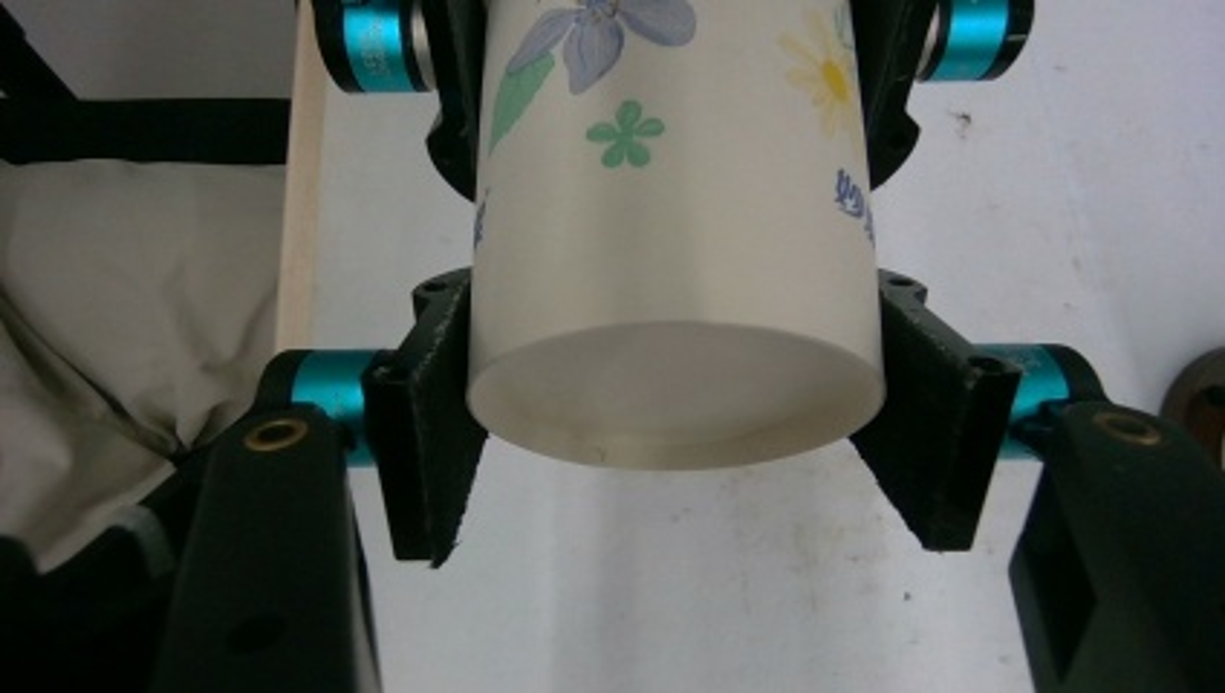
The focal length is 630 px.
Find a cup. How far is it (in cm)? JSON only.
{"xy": [677, 310], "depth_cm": 6.4}
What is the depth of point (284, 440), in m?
0.069
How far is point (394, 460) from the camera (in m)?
0.078
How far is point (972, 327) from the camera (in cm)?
23.9
